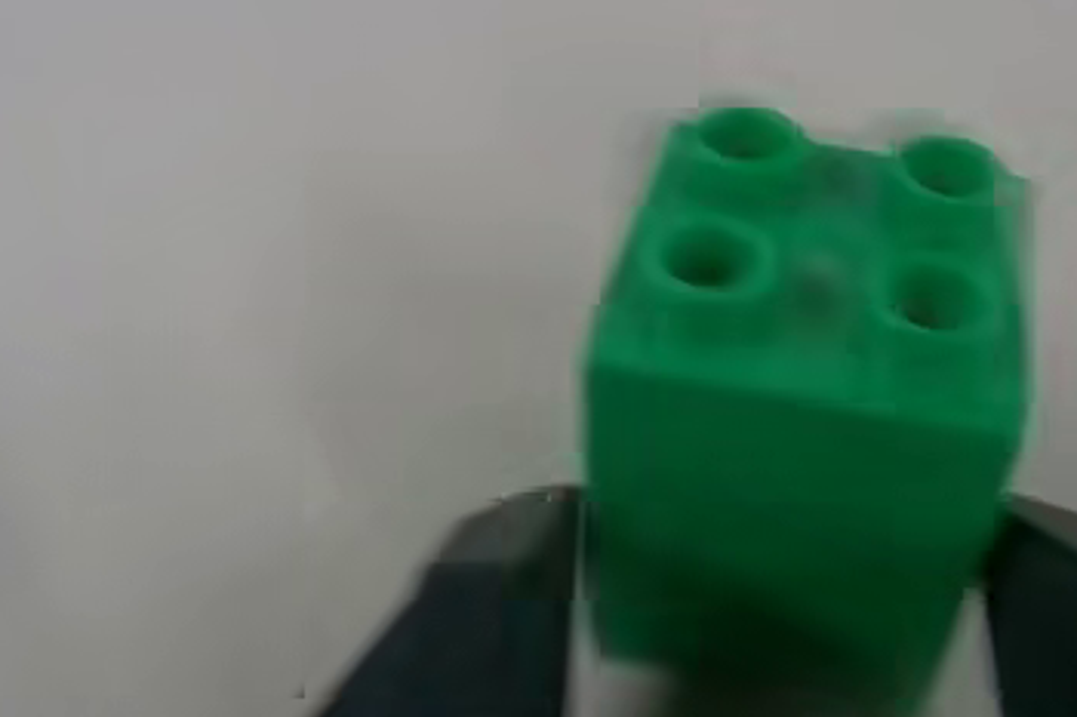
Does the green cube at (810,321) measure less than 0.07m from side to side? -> Yes
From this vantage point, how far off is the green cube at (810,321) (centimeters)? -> ~9.1cm
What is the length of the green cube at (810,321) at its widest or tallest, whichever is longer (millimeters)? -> ~46mm
